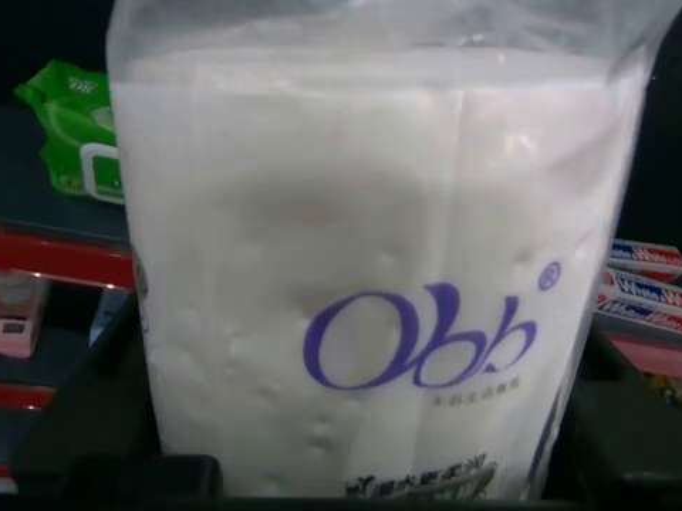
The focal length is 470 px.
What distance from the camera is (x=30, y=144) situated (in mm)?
417

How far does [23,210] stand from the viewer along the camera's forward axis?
0.38 m

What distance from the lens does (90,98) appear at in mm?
344

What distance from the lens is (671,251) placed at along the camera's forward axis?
0.63 m

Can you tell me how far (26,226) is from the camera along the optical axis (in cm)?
37.2

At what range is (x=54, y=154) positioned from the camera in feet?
1.17

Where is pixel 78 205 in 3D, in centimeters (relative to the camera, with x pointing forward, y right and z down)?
(39.9, -23.7, -4.5)

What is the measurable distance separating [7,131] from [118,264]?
0.18 meters

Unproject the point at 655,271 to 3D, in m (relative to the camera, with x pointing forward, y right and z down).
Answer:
(0.606, 0.382, 0.020)

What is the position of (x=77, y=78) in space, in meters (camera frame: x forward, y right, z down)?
(0.351, -0.210, -0.141)

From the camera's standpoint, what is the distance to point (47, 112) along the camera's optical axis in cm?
32.4

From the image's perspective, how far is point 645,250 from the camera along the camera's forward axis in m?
0.61

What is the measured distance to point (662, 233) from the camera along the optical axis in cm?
75.3
